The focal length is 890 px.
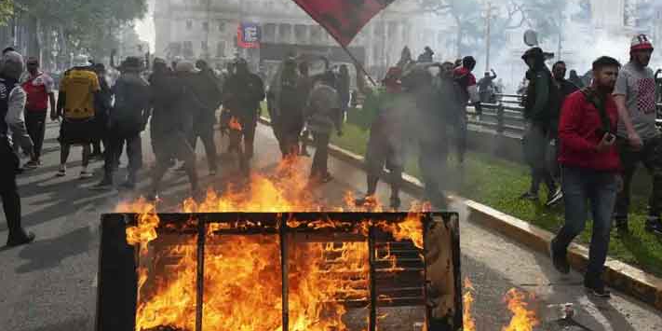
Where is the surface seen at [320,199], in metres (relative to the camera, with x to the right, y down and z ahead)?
(-0.12, 0.40, 10.51)

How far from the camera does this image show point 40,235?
821cm

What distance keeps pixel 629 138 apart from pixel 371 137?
4.20 metres

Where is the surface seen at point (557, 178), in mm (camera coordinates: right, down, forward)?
(3022, 175, 11824)

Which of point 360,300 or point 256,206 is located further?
point 256,206

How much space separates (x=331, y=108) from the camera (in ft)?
40.3

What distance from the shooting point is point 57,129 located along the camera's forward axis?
23.9 m

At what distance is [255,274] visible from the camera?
419cm

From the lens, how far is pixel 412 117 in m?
10.0

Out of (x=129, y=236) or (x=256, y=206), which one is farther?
(x=256, y=206)

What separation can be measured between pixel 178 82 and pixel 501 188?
4.30 m

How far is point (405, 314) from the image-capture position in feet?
13.8

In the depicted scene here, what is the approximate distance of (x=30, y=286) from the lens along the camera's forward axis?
246 inches

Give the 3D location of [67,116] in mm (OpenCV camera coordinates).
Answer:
(-3488, -658, 11987)

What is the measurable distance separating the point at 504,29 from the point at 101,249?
2444 inches

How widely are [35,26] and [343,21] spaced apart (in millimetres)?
47024

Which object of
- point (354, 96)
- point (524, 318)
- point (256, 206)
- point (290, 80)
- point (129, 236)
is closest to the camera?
point (129, 236)

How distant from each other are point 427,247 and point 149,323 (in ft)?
4.36

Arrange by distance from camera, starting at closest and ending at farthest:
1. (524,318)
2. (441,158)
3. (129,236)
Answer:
(129,236)
(524,318)
(441,158)

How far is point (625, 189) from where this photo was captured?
26.9ft

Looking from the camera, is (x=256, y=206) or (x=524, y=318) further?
(x=256, y=206)

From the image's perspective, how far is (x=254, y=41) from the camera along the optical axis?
69.5m

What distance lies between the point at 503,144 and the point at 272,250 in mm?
12667
